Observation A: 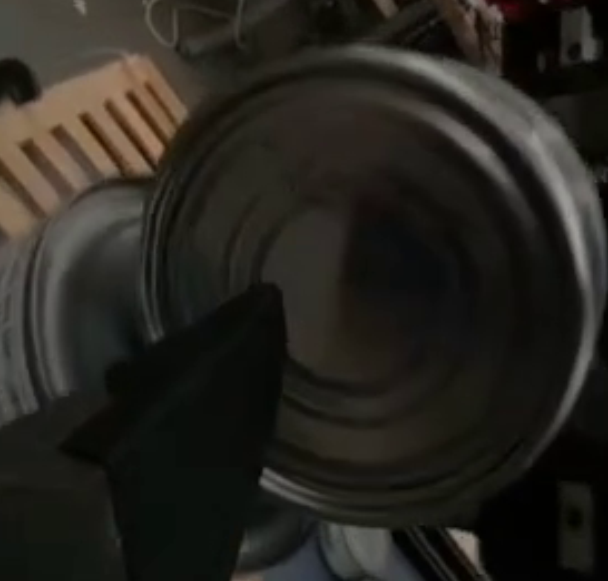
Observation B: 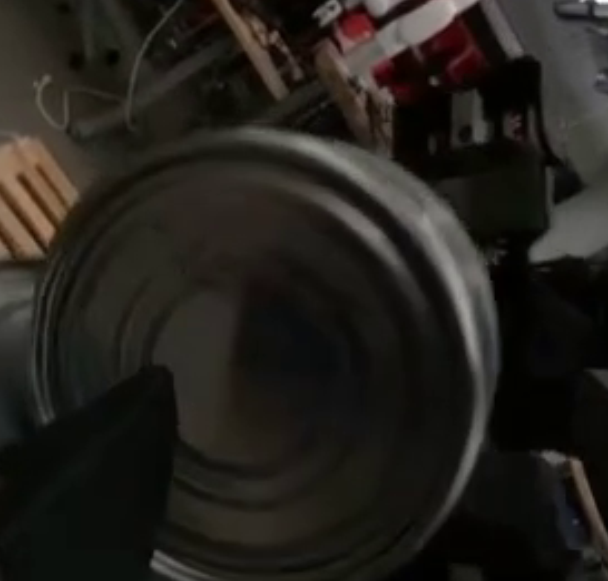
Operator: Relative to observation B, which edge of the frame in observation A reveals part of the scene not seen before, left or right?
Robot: left
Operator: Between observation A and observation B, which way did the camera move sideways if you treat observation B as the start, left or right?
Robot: left
